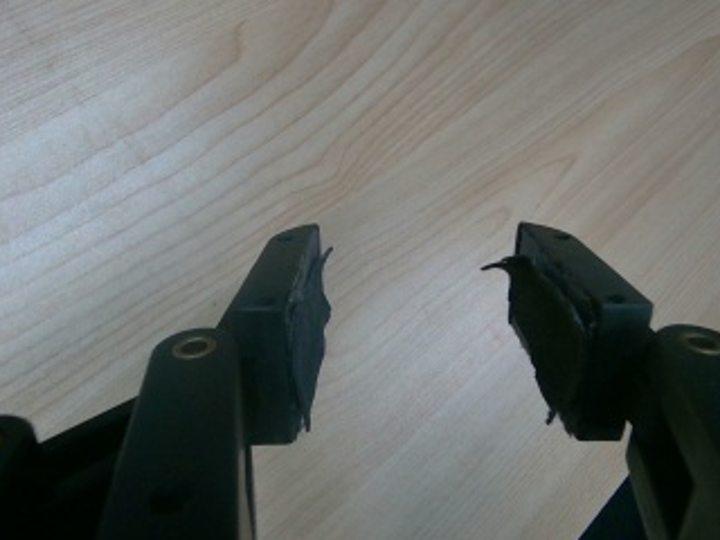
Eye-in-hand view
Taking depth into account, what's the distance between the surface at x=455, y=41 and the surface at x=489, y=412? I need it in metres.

Around 0.169 m, point to point.

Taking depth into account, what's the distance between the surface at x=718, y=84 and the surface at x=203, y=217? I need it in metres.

Around 0.289 m, point to point.

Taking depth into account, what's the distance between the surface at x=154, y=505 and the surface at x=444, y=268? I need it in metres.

Around 0.166 m, point to point.

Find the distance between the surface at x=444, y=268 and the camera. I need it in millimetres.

It's roughly 205 mm from the lens.

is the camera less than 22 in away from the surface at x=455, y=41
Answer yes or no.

yes

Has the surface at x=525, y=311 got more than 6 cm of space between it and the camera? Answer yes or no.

yes

